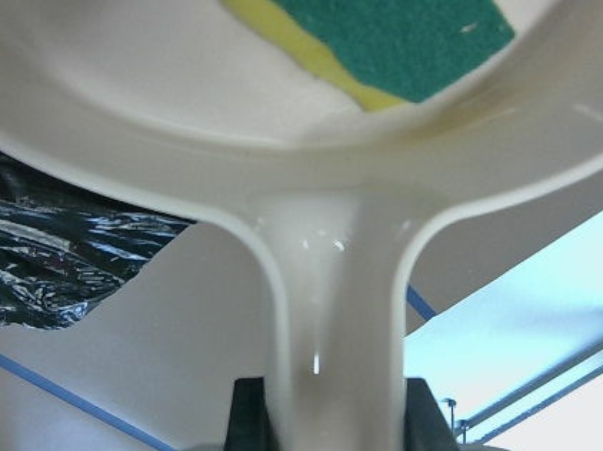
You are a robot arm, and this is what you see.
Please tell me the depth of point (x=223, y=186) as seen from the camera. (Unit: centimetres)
That's 15.8 centimetres.

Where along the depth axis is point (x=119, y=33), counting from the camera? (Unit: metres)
Roughly 0.186 metres.

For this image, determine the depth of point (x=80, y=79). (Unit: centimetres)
It's roughly 18.1 centimetres from the lens.

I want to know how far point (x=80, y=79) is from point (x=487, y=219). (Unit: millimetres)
It comes to 340 millimetres.

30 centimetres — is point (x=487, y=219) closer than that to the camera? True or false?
false

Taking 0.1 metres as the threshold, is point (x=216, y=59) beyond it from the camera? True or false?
true

